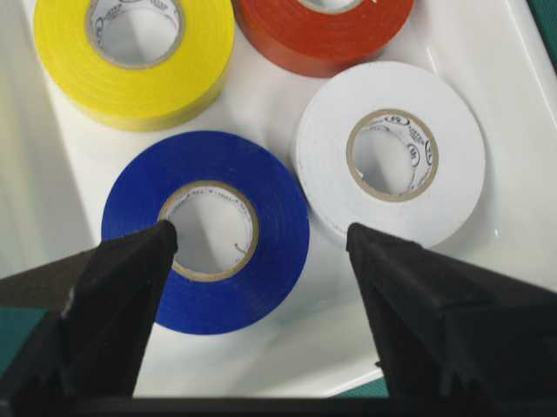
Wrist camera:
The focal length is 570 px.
| white roll (x, y) | <321, 157> |
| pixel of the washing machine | not found |
